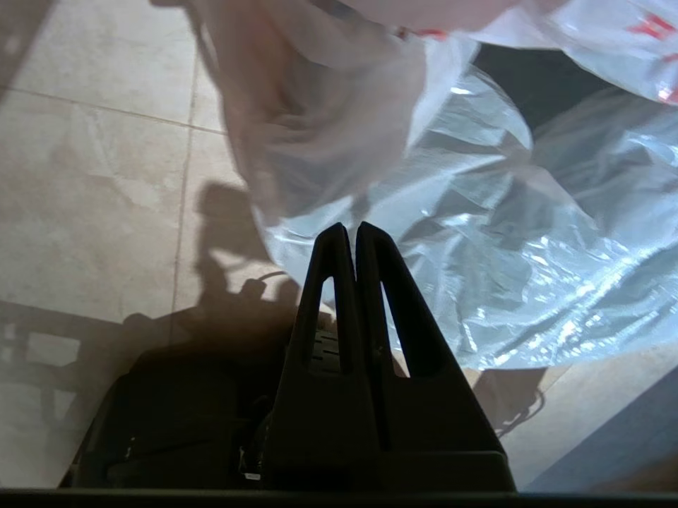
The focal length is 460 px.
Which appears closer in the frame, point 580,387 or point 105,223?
point 105,223

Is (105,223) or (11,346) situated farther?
(11,346)

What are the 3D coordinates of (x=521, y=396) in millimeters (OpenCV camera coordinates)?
(304, 239, 781)

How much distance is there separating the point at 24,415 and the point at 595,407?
966 millimetres

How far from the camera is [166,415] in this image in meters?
0.495

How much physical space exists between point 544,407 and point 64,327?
0.772 metres

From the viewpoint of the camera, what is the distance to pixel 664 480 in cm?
103.4

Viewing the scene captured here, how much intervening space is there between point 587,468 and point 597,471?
34 millimetres

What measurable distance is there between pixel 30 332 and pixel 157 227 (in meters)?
0.270

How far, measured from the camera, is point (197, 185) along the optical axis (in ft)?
1.555

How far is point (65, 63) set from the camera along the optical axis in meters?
0.386

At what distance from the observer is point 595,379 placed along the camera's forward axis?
766mm

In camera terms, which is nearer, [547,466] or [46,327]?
[46,327]

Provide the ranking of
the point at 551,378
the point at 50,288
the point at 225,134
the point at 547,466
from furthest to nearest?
the point at 547,466 → the point at 551,378 → the point at 50,288 → the point at 225,134

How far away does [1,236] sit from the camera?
492mm

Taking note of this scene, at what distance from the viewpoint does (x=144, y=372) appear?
0.594 metres

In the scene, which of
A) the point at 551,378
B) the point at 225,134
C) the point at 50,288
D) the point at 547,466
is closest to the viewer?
the point at 225,134

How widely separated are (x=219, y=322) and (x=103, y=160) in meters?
0.258

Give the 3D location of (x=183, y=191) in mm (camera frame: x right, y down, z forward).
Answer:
(-165, -67, 477)

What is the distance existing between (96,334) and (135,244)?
181 millimetres

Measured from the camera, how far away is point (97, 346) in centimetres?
62.1

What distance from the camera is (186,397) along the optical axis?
1.716 feet

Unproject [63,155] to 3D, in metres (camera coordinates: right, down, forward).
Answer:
(-0.274, -0.098, 0.439)
